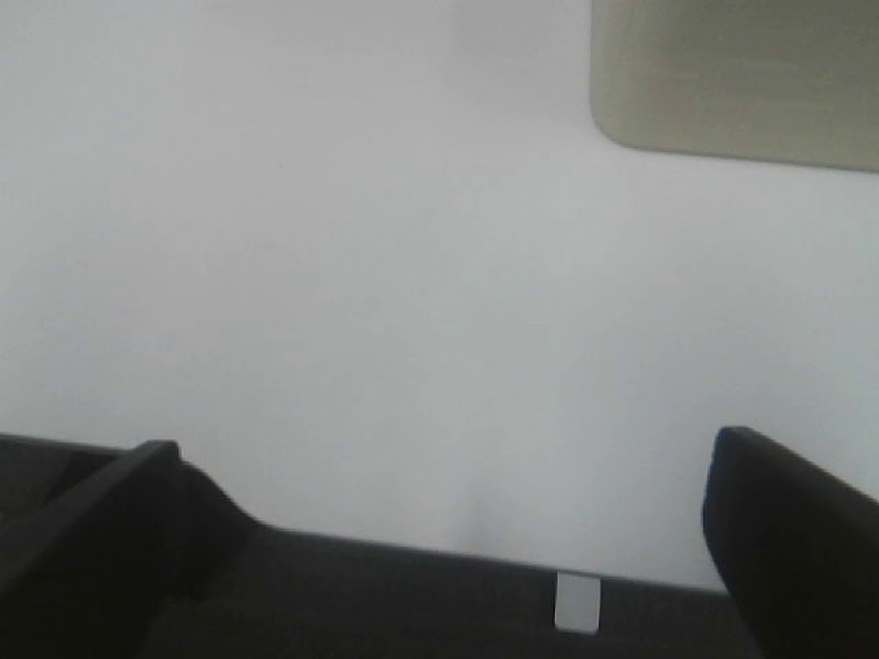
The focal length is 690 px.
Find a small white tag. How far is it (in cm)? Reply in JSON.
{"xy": [577, 602], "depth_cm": 29.8}
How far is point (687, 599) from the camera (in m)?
0.299
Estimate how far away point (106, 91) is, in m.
0.413
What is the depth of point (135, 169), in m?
0.390
